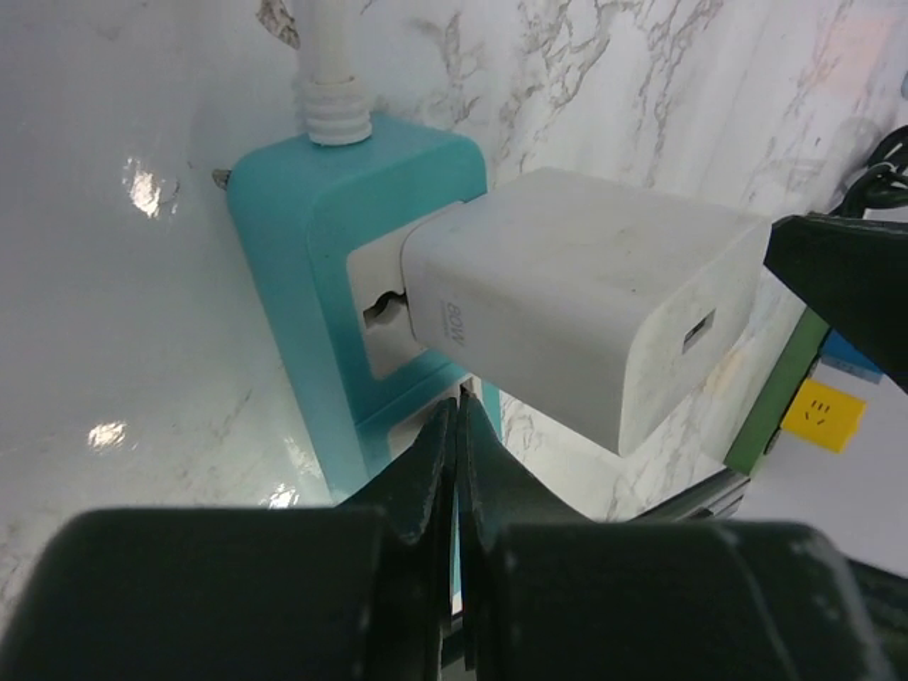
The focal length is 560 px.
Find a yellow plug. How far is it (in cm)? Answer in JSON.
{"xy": [825, 414], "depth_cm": 57.1}
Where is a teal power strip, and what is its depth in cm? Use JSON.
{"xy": [307, 202], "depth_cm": 10.0}
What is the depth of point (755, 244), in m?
0.109
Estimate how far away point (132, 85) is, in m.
0.099
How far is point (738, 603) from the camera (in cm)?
3.0
